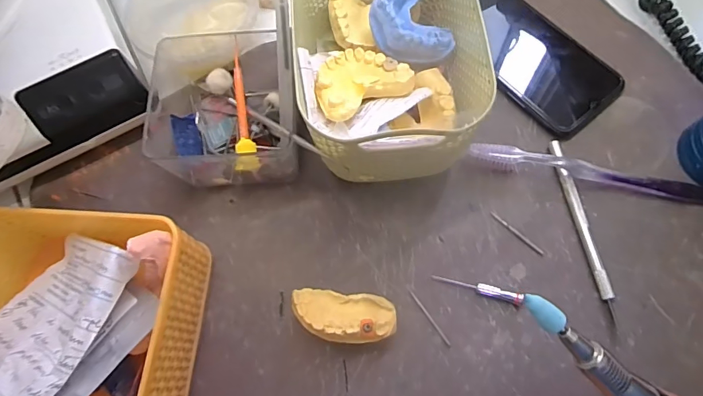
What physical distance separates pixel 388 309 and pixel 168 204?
184 mm

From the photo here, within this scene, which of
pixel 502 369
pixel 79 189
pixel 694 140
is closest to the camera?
pixel 502 369

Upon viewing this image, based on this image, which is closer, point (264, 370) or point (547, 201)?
point (264, 370)

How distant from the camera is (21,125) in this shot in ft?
0.780

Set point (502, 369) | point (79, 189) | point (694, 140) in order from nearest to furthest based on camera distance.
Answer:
1. point (502, 369)
2. point (694, 140)
3. point (79, 189)

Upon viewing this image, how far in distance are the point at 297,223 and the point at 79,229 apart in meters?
0.145

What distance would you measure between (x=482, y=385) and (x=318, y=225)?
15.1 centimetres

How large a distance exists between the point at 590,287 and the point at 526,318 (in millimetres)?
49

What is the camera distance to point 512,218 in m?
0.313

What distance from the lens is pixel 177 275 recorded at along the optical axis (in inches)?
9.96

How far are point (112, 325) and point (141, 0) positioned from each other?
0.826 ft

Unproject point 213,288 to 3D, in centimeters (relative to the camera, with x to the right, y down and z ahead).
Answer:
(-9.5, 6.2, 30.3)

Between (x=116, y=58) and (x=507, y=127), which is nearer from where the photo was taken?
(x=116, y=58)

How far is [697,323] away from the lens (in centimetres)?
28.2

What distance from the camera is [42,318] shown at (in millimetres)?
261

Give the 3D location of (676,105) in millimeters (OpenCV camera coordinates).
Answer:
(251, -71, 339)

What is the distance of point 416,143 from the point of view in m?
0.262

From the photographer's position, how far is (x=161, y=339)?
239mm

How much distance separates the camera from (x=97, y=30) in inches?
12.16

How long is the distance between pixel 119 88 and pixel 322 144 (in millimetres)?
151

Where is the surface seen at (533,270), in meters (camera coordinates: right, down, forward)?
(0.123, 0.049, 0.298)

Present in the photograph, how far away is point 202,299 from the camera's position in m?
0.291

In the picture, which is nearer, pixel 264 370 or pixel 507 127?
pixel 264 370
